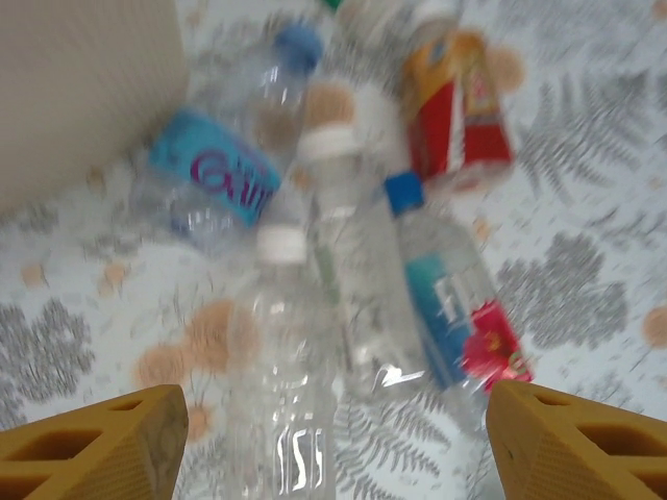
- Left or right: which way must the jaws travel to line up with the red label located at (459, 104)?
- right
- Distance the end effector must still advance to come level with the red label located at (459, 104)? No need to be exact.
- about 8 inches
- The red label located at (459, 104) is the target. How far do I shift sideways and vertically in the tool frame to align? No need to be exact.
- right 3 inches and up 2 inches
